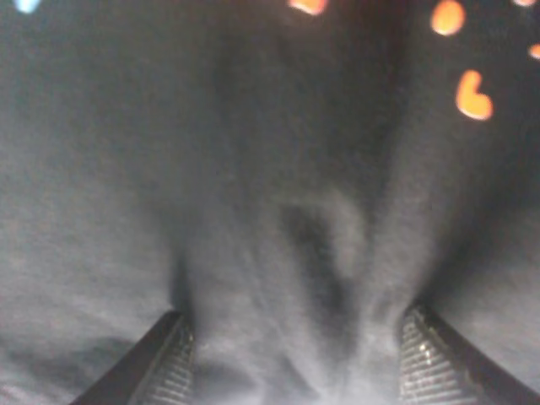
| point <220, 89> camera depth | 10.4 cm. |
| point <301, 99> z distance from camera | 10.3 cm. |
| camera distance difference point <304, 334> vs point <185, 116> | 2.9 cm. |
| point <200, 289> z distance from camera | 13.2 cm. |
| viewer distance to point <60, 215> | 12.4 cm. |
